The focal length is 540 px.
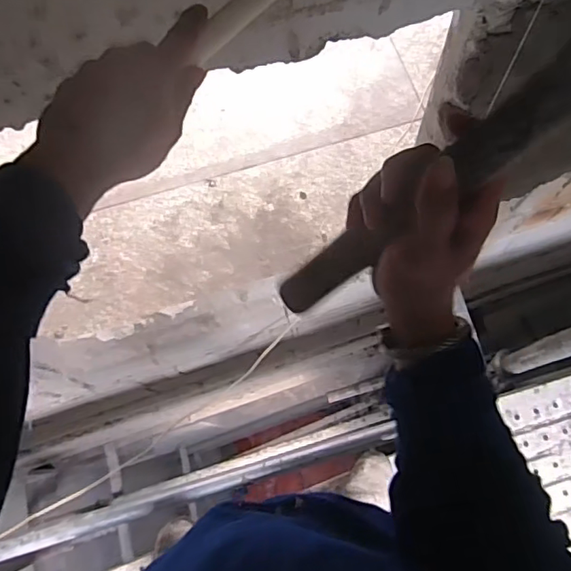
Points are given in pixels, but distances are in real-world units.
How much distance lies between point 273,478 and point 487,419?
109.7cm

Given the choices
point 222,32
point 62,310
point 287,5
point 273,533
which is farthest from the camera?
point 62,310

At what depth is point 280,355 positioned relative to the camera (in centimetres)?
239.3

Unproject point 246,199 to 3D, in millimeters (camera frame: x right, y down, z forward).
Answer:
(-183, -466, 2820)

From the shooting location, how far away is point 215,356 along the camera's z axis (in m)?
1.823

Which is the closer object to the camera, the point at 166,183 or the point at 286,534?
the point at 286,534

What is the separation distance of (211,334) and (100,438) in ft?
4.111

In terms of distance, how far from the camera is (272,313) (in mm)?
1757

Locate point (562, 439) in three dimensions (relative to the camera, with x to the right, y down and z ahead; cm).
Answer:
(63.6, 34.4, 119.6)

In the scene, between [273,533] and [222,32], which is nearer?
[222,32]

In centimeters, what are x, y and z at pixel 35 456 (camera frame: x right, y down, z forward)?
(-102.6, 69.5, 252.9)

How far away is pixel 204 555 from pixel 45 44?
1.425 ft

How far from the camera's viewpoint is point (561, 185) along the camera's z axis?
1.292 m

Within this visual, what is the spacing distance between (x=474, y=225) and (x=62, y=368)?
153.2cm

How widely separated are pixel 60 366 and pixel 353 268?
1.420 m

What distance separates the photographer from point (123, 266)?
107.95 inches

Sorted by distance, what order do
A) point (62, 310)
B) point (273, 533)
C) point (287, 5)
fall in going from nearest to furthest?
point (273, 533) < point (287, 5) < point (62, 310)

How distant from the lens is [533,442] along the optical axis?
1.204 meters

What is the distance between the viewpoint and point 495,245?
1641mm

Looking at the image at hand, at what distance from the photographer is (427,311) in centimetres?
31.9

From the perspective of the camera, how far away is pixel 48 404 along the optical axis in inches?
69.35

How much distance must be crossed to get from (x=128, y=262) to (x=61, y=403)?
1066 mm
